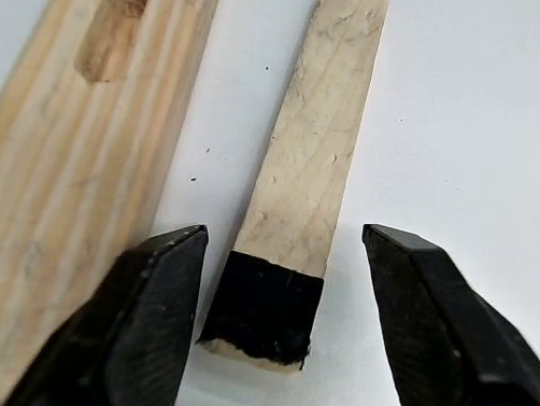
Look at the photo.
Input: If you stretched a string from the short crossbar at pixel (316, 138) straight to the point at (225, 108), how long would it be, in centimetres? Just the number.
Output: 3.9
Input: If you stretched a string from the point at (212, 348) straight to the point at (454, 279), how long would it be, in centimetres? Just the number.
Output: 6.1
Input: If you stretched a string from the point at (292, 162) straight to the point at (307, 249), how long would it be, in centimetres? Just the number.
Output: 3.0
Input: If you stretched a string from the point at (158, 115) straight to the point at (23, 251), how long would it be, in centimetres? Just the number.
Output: 5.3
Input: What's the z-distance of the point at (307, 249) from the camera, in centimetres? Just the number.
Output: 9.8
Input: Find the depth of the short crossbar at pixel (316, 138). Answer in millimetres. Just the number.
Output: 112
